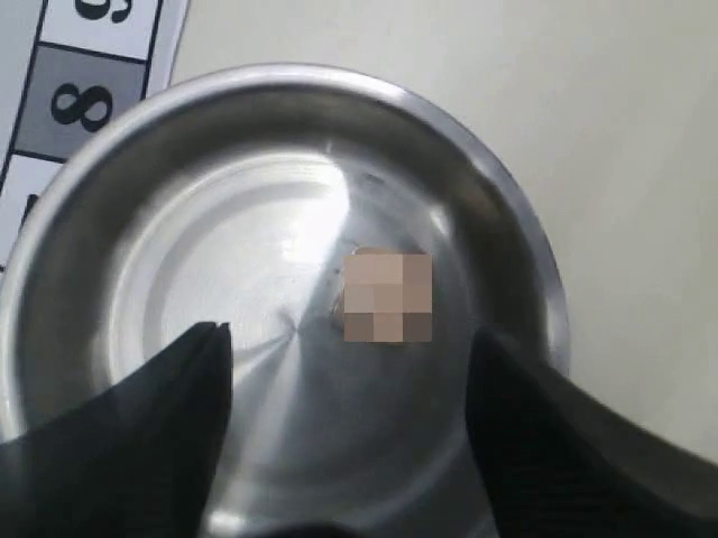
**From this vantage point, how far off is point x=513, y=483? (in centimetres)**
~9.3cm

**What is the range offset of point x=39, y=219 behind point x=141, y=395? (in centimetres)**
~8.8cm

**What's the depth of point x=626, y=269 in this frame? (in centimetres)**
~22.2cm

**Point x=527, y=336 is how far from the camera? (in centimetres)**
~18.5cm

**Report the depth value at point x=147, y=326. (in centimetres)**
~21.1cm

**Tell me the distance from the viewpoint to point x=453, y=150. (in centimetres)**
~18.6cm

**how far is point x=141, y=395 from point x=39, y=219 in real life
(in centimetres)**
~11.4cm

